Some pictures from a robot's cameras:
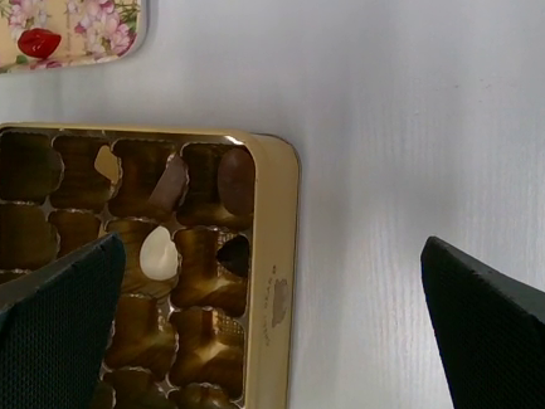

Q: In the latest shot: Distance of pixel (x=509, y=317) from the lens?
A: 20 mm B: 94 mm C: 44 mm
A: B
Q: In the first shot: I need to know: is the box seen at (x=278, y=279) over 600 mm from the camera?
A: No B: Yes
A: A
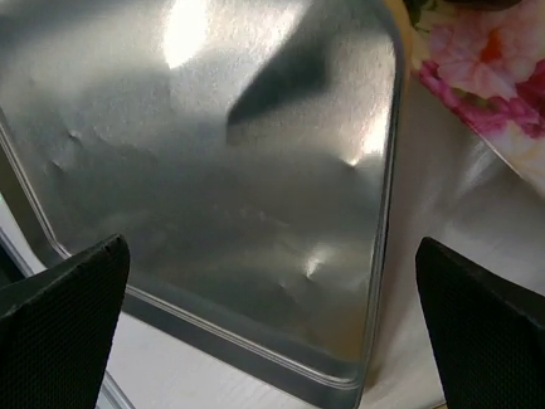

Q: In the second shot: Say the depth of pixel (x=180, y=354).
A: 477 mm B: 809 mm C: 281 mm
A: C
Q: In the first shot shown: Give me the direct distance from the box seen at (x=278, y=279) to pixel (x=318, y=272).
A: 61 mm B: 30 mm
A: B
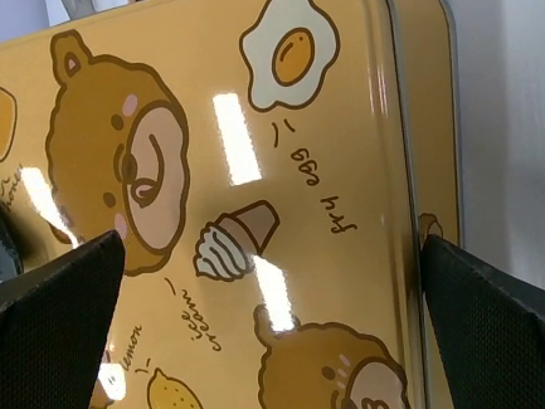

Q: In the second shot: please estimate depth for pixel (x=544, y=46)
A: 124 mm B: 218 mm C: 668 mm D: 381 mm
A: A
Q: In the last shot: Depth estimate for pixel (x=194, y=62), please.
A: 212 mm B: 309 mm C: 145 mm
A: C
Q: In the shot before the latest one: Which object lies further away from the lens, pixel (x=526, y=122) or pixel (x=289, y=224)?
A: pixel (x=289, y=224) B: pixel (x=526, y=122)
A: A
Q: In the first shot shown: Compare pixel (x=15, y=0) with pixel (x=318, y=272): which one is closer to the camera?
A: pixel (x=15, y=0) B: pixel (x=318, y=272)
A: B
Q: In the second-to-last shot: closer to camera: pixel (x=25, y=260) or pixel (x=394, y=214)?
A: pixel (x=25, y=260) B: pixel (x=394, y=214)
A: B
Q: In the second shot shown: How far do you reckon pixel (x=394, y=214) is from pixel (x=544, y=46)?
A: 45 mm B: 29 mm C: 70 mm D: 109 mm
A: C
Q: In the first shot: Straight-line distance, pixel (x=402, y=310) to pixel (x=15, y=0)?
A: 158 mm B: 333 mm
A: B
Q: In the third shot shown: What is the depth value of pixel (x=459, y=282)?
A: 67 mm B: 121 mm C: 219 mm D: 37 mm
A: B
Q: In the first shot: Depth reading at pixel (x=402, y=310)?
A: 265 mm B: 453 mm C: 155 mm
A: A
